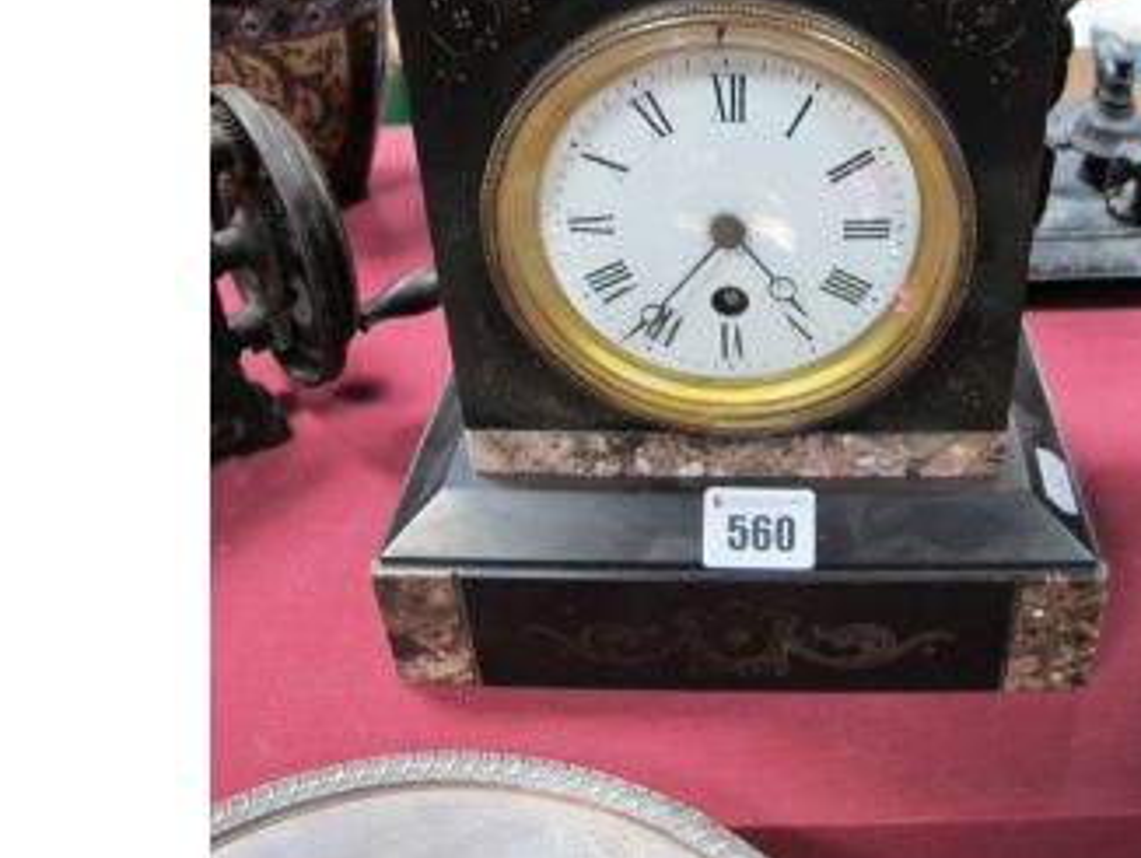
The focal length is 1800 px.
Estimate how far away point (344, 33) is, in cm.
80.9
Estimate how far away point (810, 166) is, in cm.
53.8
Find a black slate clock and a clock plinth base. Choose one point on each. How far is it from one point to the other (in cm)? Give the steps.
Black slate clock: at (733, 187), depth ≈ 54.4 cm
Clock plinth base: at (747, 625), depth ≈ 57.8 cm
Gap in the image plane ≈ 14.0 cm
Depth gap = 57.8 - 54.4 = 3.4 cm
Distance = sqrt(gap in the image plane^2 + depth gap^2) = sqrt(14.0^2 + 3.4^2) = 14.4 cm
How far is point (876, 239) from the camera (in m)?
0.548
